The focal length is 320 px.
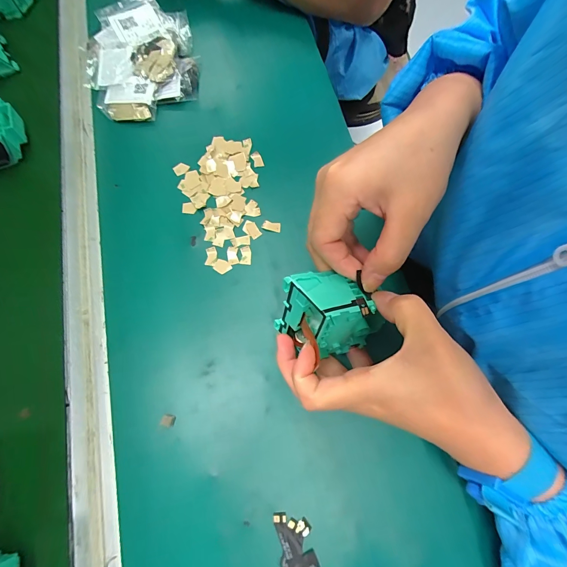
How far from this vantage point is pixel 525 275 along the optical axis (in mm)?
178

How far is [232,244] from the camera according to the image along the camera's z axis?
0.34m

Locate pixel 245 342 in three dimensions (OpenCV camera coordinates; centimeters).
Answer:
(-3.6, 5.6, 30.1)

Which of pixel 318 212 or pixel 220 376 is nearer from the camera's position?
pixel 318 212

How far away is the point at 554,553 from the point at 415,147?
0.27 m

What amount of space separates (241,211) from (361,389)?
230 mm

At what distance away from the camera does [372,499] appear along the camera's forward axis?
264 mm

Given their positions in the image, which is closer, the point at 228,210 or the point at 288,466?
the point at 288,466

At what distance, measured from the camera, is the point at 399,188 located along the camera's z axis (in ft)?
0.63

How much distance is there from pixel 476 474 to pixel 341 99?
63.1 cm

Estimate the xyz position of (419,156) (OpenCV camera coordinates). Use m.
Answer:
(0.083, -0.077, 0.193)

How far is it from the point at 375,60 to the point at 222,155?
43.8 cm

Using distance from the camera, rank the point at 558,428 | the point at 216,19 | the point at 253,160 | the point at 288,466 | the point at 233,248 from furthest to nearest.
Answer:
the point at 216,19 → the point at 253,160 → the point at 233,248 → the point at 288,466 → the point at 558,428

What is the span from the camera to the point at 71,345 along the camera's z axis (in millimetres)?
307

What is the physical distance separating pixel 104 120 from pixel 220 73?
0.557 ft

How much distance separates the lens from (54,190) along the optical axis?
1.384 ft

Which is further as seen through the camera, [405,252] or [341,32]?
[341,32]

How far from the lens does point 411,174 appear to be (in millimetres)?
192

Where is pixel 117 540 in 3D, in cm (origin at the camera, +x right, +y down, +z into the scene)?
(-13.4, 20.8, 25.7)

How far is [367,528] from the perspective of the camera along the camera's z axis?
0.856 ft

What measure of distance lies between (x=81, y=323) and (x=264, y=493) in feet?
0.76

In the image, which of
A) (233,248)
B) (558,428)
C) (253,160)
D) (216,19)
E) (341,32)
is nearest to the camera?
(558,428)

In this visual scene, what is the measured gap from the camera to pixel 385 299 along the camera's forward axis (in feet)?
0.70
